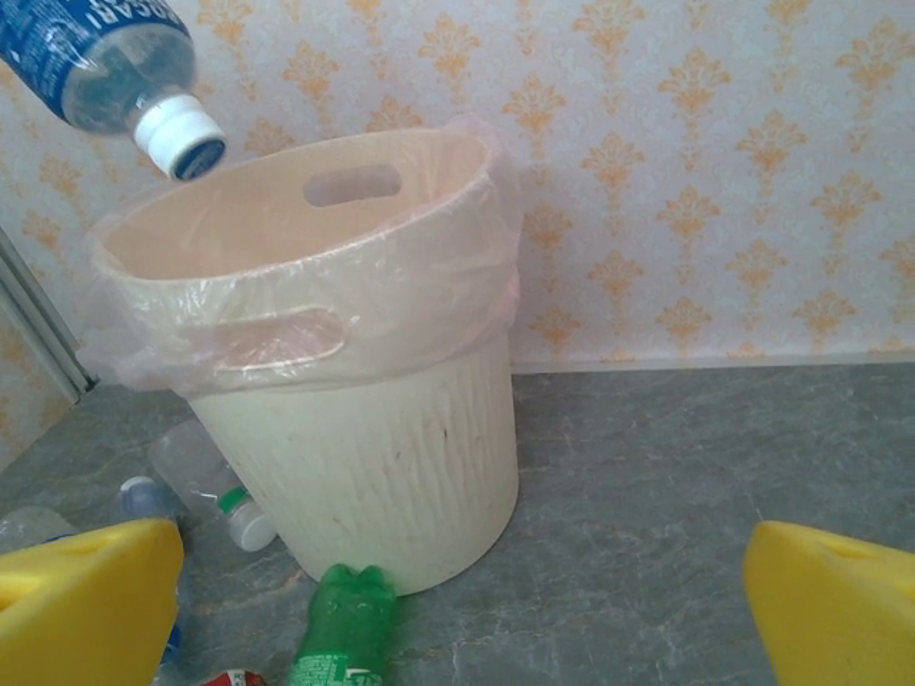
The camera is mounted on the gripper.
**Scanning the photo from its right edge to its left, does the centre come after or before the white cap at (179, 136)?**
before

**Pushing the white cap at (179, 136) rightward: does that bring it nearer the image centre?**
yes

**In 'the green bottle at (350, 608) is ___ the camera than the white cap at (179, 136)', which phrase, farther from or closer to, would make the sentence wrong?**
closer to

